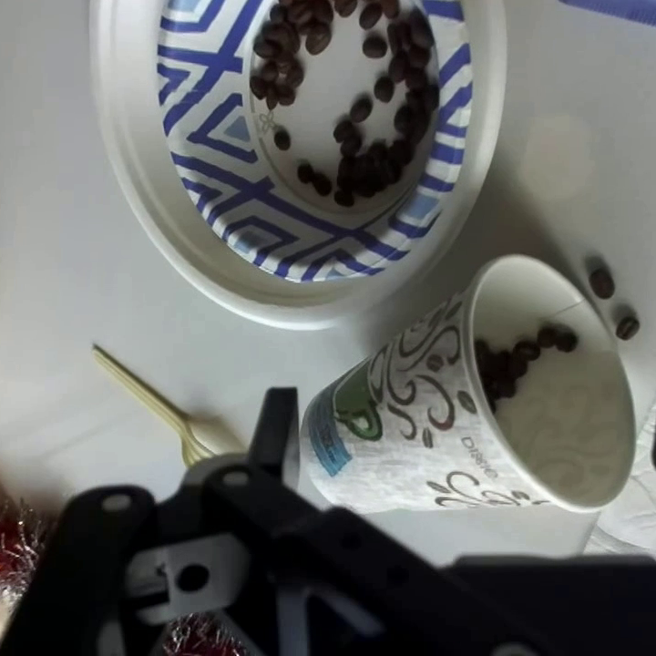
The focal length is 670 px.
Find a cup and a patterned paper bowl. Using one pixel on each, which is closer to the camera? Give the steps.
Cup: pixel (409, 445), depth ≈ 23.3 cm
Patterned paper bowl: pixel (312, 240), depth ≈ 29.4 cm
Comparison: 23.3 < 29.4
Closer to the camera: cup
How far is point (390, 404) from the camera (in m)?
0.24
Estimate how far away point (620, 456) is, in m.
0.24
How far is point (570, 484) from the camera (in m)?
0.22
